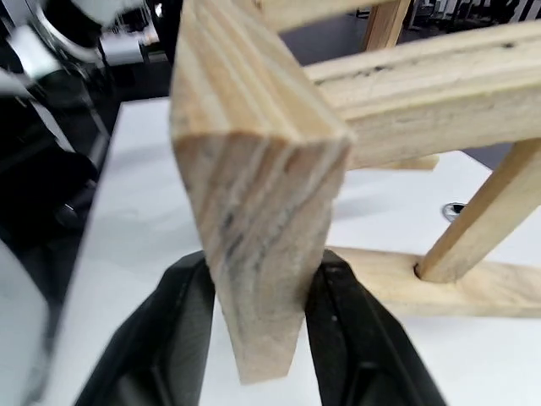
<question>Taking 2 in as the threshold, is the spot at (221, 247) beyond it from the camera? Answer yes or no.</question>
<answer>yes</answer>
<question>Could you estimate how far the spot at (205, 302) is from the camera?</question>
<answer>roughly 0.079 m</answer>
